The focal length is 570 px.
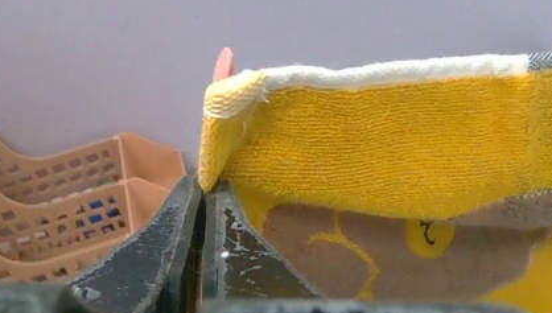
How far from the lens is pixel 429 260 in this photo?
0.651ft

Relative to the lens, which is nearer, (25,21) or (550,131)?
(550,131)

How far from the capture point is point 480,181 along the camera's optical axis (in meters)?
0.180

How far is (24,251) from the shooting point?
60.6 centimetres

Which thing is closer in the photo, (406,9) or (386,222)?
(386,222)

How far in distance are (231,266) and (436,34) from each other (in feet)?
2.276

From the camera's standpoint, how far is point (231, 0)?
0.618 meters

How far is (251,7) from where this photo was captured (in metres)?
0.630

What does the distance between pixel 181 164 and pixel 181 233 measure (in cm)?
60.0

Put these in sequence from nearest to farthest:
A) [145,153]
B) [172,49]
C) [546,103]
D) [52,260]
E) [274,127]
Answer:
[274,127]
[546,103]
[52,260]
[172,49]
[145,153]

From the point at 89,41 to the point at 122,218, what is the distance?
0.647 ft

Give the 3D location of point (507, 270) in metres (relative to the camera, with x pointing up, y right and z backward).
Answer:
(-0.040, 0.082, -0.212)

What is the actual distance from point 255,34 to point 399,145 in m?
0.510

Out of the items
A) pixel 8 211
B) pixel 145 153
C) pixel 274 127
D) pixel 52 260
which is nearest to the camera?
pixel 274 127

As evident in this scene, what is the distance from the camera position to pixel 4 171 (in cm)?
63.8

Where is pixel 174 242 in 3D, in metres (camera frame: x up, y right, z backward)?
(-0.015, -0.018, -0.099)

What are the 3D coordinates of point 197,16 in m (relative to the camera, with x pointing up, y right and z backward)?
(0.154, -0.088, -0.618)

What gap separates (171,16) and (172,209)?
1.727 ft

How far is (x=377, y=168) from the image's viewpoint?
165 mm

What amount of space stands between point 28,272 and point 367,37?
18.22 inches

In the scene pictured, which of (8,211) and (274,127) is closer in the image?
(274,127)

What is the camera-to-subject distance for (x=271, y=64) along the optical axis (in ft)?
2.238

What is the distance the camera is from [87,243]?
2.077 feet
